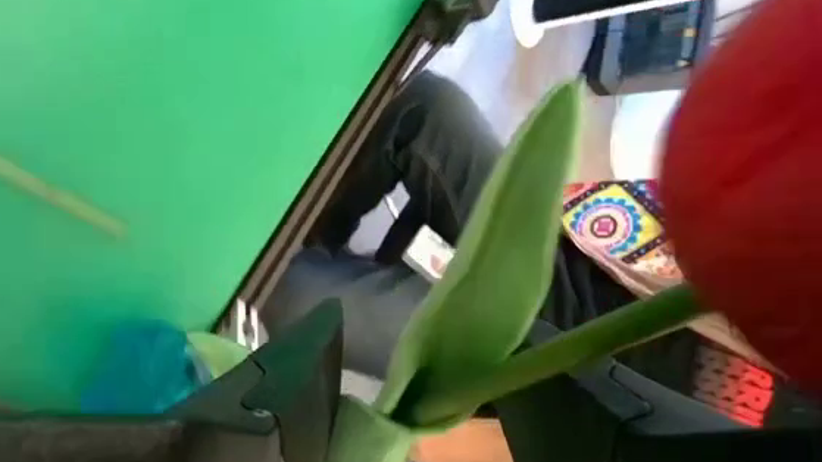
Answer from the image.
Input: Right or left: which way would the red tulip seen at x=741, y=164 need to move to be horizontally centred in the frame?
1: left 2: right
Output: 1: left
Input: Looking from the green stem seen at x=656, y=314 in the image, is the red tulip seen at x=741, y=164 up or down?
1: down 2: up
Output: 2: up
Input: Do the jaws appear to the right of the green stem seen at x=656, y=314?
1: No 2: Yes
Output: 1: No
